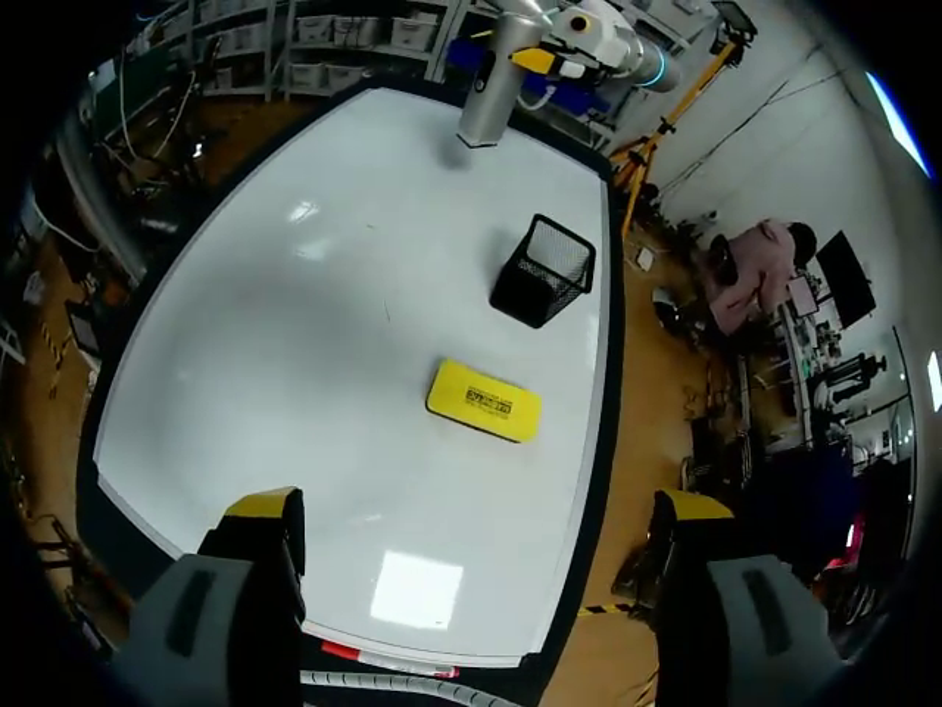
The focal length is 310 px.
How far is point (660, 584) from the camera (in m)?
0.06
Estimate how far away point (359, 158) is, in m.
0.38
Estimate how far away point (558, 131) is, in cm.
61.2
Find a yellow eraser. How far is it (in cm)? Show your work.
Location: (465, 396)
Opposite edges: (434, 383), (537, 423)
Size in pixels = √((537 − 434)² + (423 − 383)²) = 110 px
Real size ≈ 10.9 cm
Distance = focal length × real size ÷ size in pixels = 310 × 10.9 ÷ 110 = 30.7 cm
